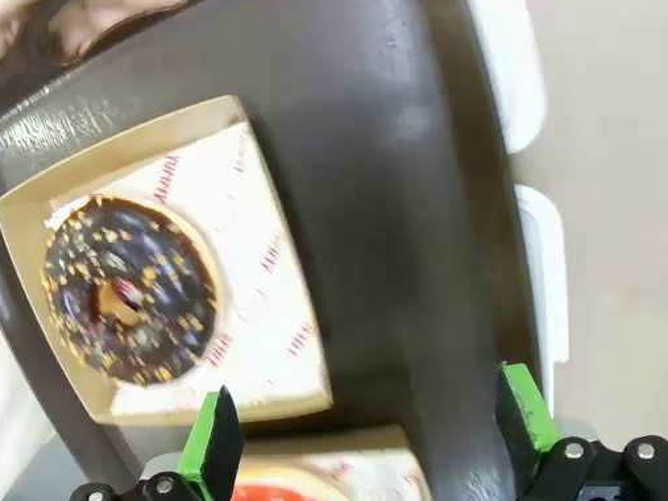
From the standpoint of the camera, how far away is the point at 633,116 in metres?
0.359

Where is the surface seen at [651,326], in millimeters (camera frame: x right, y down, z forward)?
(335, 80, 422)

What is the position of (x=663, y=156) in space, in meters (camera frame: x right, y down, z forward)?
(0.307, -0.087, 0.365)

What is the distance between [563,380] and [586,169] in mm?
223

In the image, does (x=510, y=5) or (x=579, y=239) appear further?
(x=579, y=239)

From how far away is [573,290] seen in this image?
422mm

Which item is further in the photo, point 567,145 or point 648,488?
point 567,145

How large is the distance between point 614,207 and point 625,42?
15.1cm

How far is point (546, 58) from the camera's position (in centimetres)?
35.7

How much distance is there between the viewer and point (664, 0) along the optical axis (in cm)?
31.6

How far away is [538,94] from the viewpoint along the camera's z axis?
343mm

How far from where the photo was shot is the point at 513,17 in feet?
1.085

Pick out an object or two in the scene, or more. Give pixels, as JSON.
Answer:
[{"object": "chocolate donut", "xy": [129, 290]}]

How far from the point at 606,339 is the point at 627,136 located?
206mm

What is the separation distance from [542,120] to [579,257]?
0.134m

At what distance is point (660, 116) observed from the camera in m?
0.354

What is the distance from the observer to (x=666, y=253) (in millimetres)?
395

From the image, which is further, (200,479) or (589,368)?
(589,368)
